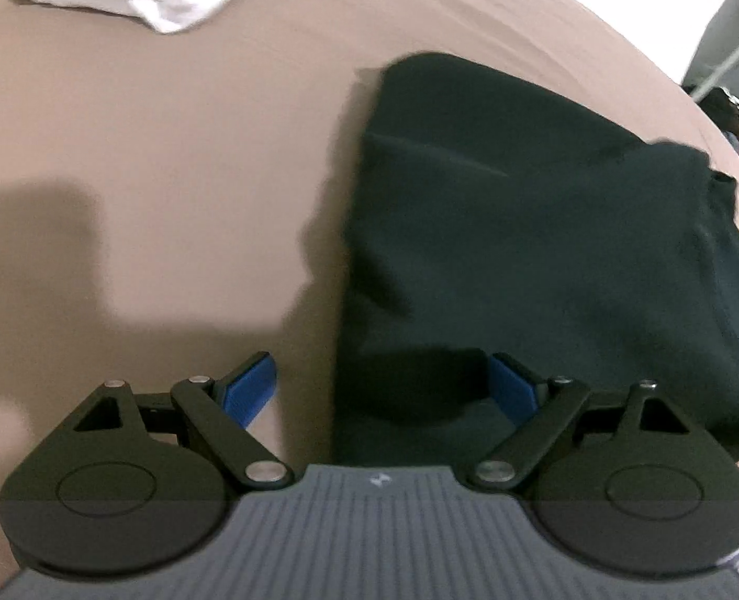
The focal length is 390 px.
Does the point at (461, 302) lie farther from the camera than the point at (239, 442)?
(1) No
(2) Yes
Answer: (2) Yes
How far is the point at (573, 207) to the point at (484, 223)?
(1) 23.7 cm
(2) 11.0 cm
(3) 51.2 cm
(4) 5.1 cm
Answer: (4) 5.1 cm
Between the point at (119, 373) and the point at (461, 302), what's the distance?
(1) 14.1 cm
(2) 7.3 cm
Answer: (1) 14.1 cm
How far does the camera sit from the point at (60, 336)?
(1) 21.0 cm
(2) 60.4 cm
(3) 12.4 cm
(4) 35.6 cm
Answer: (3) 12.4 cm
